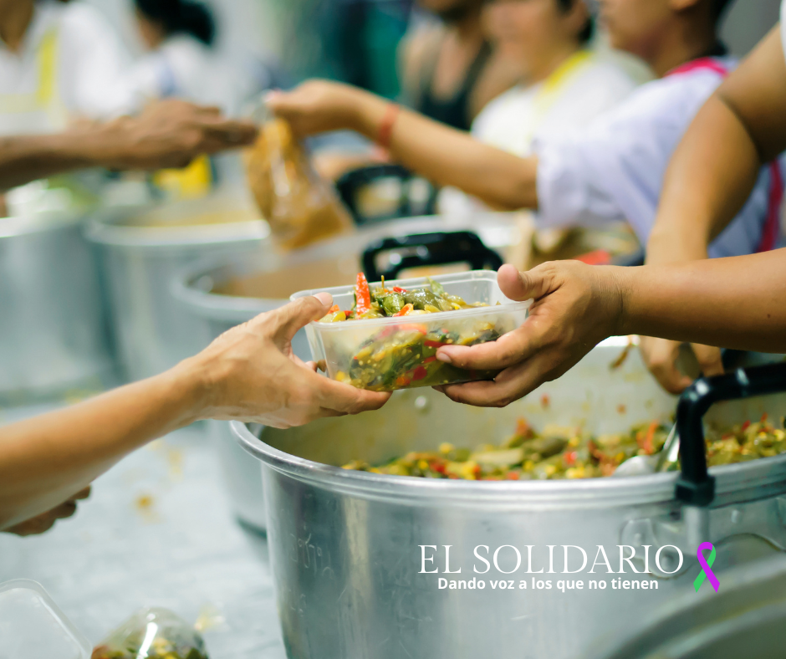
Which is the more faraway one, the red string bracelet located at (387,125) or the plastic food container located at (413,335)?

red string bracelet

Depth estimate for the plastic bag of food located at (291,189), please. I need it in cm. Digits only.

125.0

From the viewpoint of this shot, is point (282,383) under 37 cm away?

no

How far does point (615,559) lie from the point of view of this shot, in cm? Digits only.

70.0

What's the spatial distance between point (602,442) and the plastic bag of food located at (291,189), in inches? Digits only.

20.2

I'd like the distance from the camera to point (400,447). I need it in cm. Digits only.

96.2

